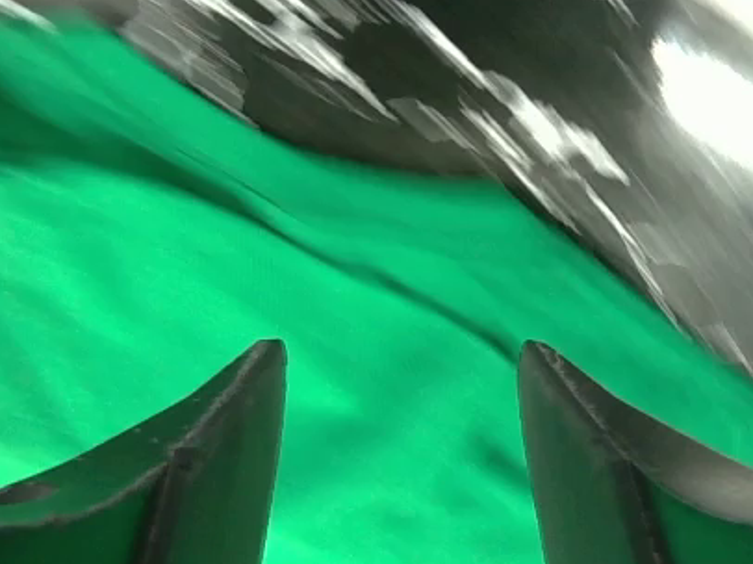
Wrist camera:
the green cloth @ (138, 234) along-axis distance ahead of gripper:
83 mm
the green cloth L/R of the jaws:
left
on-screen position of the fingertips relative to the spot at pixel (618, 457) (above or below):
above
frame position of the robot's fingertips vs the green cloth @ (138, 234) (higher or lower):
lower
